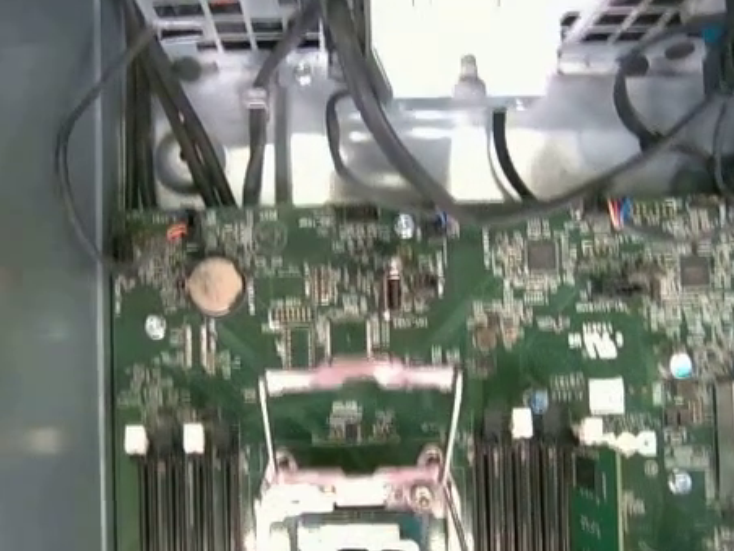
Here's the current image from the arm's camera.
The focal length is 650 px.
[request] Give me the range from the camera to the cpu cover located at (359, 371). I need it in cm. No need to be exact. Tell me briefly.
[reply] The cpu cover located at (359, 371) has a depth from the camera of 24 centimeters.
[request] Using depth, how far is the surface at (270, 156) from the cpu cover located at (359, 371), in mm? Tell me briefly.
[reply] The distance from the surface at (270, 156) to the cpu cover located at (359, 371) is 94 millimeters.
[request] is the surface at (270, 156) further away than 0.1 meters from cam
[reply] yes
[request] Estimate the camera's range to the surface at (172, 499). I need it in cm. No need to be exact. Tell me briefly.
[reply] From the lens, the surface at (172, 499) is about 23 centimeters away.
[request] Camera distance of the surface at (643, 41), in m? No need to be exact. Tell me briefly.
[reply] The estimated depth of the surface at (643, 41) from the camera is 0.26 meters.
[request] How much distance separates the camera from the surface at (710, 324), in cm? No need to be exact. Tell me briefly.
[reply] Along the camera's viewing axis, the surface at (710, 324) is 25 centimeters out.
